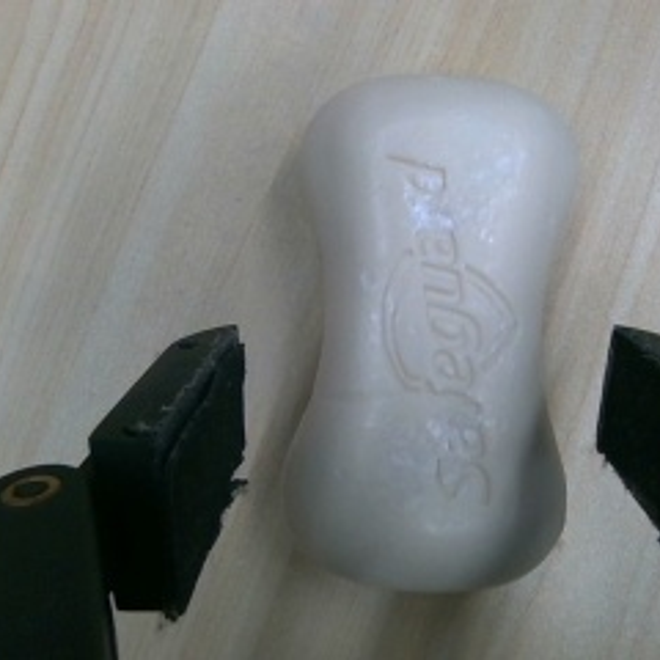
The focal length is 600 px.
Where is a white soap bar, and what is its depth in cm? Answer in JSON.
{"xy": [424, 485], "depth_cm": 9.7}
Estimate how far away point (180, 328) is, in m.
0.129
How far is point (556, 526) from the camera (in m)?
0.107
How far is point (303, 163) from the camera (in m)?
0.111
